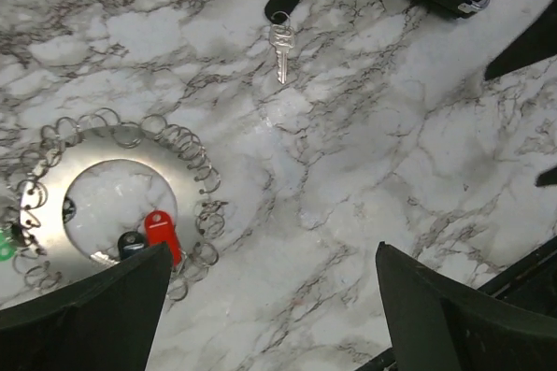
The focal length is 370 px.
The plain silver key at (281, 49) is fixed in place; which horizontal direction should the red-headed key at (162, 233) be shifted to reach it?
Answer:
right
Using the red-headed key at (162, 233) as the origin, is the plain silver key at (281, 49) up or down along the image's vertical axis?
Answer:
up
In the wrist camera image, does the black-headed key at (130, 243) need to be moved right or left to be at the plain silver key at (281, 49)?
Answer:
right
